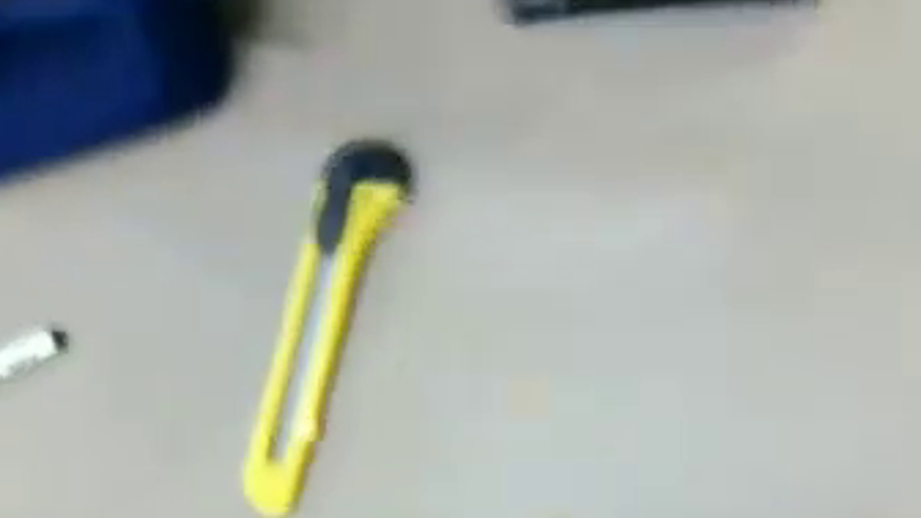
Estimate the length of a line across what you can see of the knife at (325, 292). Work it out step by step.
True size ≈ 14.8 cm
Edges: (249, 502), (381, 142)
Size in the image = sqrt((381 - 249)^2 + (502 - 142)^2) = 383 px
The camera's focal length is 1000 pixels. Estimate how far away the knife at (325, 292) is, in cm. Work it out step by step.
Distance = focal length * true size / size in the image = 1000 * 14.8 / 383 = 38.6 cm
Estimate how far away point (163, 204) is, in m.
0.431
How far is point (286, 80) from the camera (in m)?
0.414
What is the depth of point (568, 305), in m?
0.345
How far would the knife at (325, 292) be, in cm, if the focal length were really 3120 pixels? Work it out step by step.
Distance = focal length * true size / size in the image = 3120 * 14.8 / 383 = 120.6 cm
